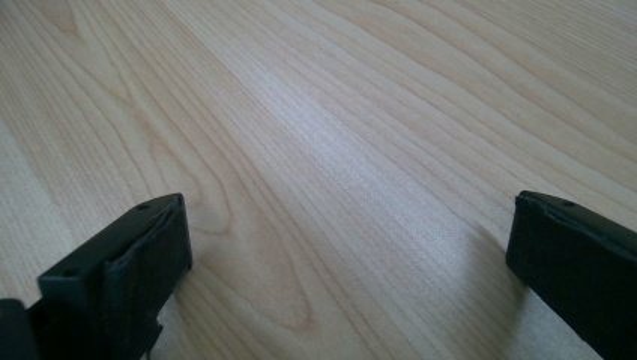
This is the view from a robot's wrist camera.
Input: How far away does point [486, 30] sit from the point where this was shot?
A. 14 centimetres
B. 7 centimetres
Output: A
Input: What's the depth to point [200, 24]?
A. 14 centimetres
B. 7 centimetres
Output: A
Input: Estimate depth: point [41, 60].
A. 27 centimetres
B. 13 centimetres
Output: B
Input: Depth check: is point [445, 296] in front of point [586, 228] from the camera's point of view?
A. Yes
B. No
Output: B
Input: What distance is there between point [586, 228] and point [200, 24]?
A. 7 centimetres
B. 15 centimetres
Output: B
Input: Estimate how far from the lens point [239, 84] is.
A. 13 centimetres
B. 26 centimetres
C. 55 centimetres
Output: A
Input: Is point [481, 147] nearer than 20 centimetres to the camera or not?
A. No
B. Yes
Output: B
